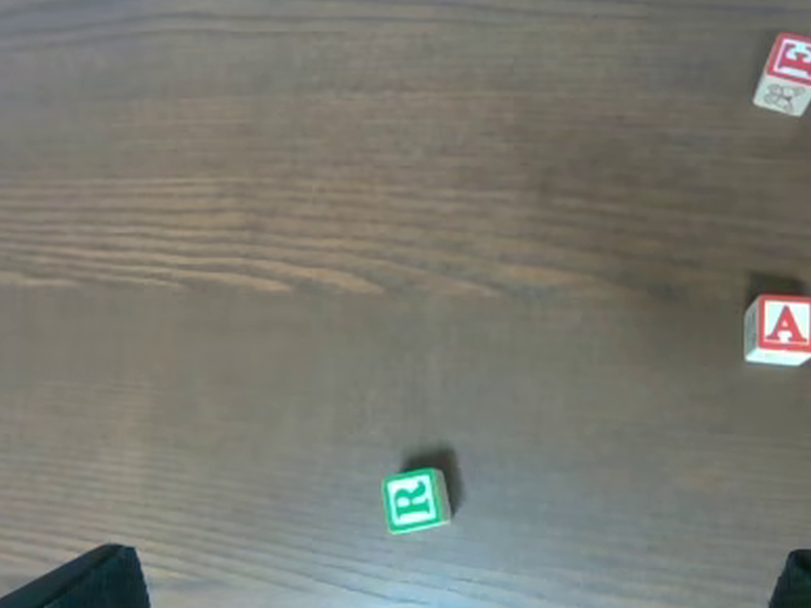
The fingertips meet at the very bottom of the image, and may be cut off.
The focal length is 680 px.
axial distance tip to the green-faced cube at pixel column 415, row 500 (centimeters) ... 22
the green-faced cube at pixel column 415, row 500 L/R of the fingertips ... left
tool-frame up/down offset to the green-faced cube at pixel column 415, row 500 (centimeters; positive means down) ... 16
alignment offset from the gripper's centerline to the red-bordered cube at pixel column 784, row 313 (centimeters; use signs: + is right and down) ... [17, 7]
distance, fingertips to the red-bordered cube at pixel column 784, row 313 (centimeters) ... 31
